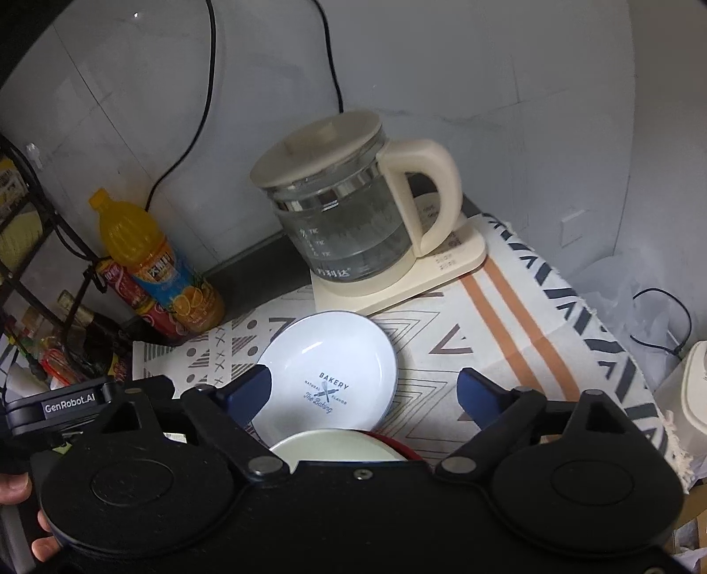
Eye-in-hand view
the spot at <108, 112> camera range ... 29.1 centimetres
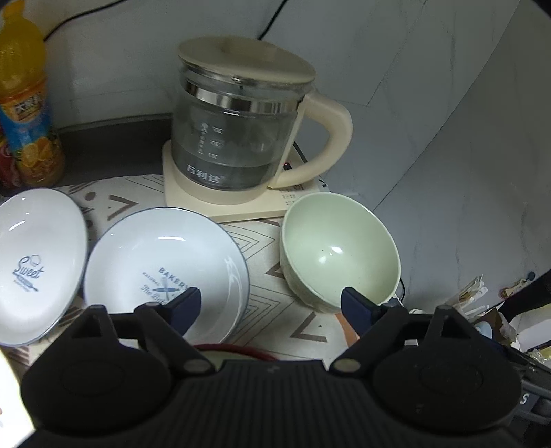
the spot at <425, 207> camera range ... 79.9 centimetres
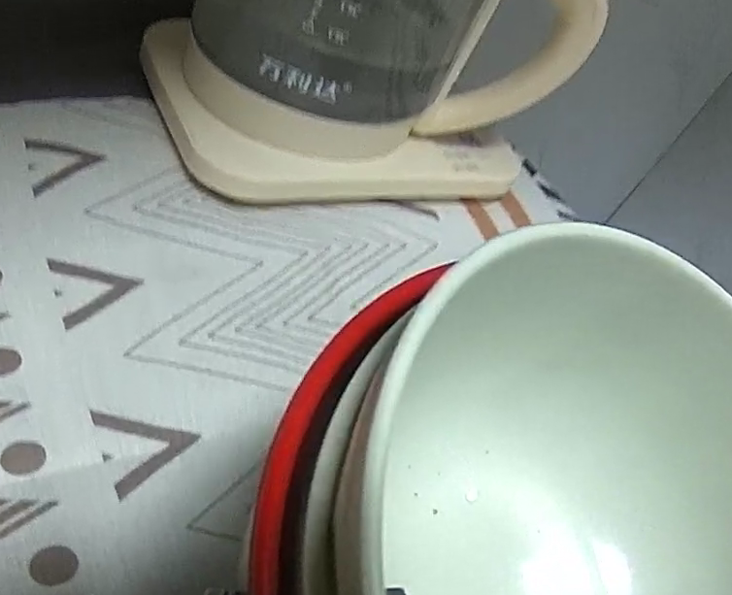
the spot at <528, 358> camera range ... 17.8 centimetres
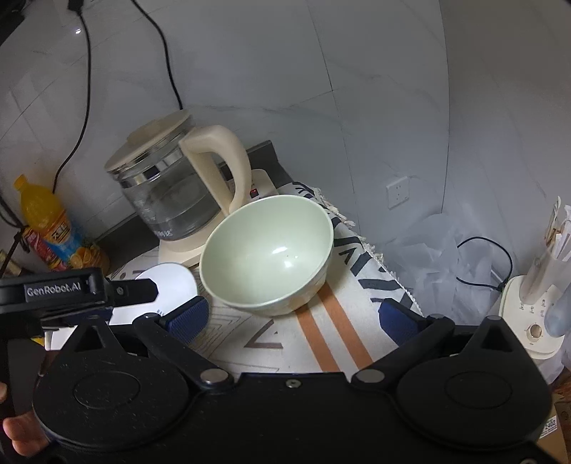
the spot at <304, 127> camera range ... 53.1 centimetres
